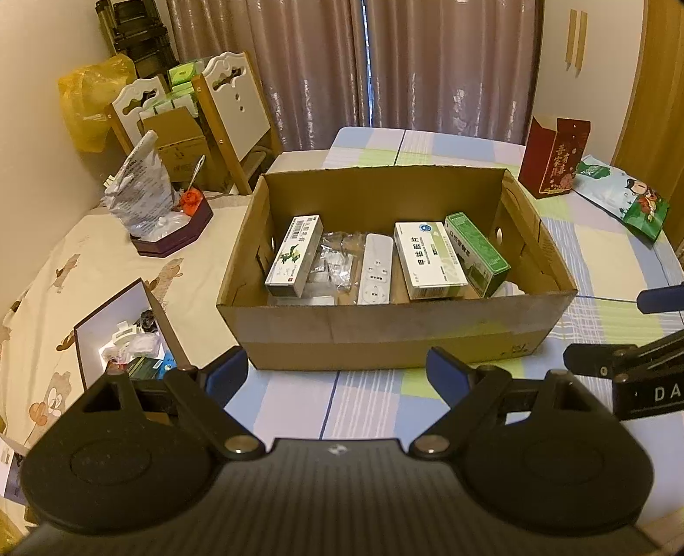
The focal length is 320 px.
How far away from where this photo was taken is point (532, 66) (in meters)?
1.06

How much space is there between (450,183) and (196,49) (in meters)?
1.79

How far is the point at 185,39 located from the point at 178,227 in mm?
1315

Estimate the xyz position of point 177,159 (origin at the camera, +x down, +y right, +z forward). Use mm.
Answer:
(-433, -602, 1024)

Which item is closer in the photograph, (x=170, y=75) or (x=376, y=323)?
(x=376, y=323)

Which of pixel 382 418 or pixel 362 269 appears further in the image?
pixel 362 269

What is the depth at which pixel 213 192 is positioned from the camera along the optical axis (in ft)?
3.61

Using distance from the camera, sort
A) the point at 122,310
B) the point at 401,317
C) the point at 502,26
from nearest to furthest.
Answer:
the point at 401,317 < the point at 122,310 < the point at 502,26

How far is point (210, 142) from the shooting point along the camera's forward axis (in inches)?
38.99

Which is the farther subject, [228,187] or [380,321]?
[228,187]

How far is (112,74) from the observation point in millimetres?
903

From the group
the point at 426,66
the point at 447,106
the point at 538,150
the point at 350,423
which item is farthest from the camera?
the point at 447,106

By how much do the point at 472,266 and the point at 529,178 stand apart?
0.960 feet

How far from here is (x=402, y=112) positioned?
1479mm

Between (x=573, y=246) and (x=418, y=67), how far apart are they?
125.3 cm

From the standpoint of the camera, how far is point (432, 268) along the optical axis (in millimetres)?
390

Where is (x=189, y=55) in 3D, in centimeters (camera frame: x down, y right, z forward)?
(-127.4, -87.1, 138.9)

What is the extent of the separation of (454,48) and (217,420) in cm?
164.0

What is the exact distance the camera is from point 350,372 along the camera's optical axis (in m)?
0.35

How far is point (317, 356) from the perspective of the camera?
32.7 centimetres

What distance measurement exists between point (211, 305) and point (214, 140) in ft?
1.95

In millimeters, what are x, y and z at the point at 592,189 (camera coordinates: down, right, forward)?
(-184, 531, 514)

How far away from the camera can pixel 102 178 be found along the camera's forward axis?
1.22 m
